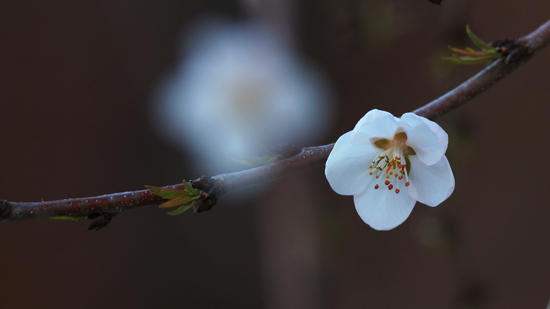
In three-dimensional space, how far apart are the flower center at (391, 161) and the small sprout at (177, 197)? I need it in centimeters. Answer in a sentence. The direct distance between the flower center at (391, 161) and the small sprout at (177, 197) works out to 5.0 cm.
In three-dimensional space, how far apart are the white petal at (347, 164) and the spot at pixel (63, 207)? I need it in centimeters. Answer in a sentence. The direct distance between the white petal at (347, 164) and the spot at pixel (63, 207) works out to 5.9 cm.
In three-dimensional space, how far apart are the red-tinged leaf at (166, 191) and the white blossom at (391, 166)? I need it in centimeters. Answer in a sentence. The direct distance between the red-tinged leaf at (166, 191) and the white blossom at (391, 166) works out to 5.2 cm.
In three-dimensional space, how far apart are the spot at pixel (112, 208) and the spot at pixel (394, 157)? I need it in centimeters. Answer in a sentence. The direct distance between the spot at pixel (112, 208) and the spot at pixel (394, 157) works out to 6.4 cm.
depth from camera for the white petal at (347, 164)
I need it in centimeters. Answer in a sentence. The image puts the white petal at (347, 164) at a depth of 9.1 cm.
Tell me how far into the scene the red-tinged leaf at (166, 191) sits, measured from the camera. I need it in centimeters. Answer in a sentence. The camera's distance to the red-tinged leaf at (166, 191) comes out to 7.8 cm.
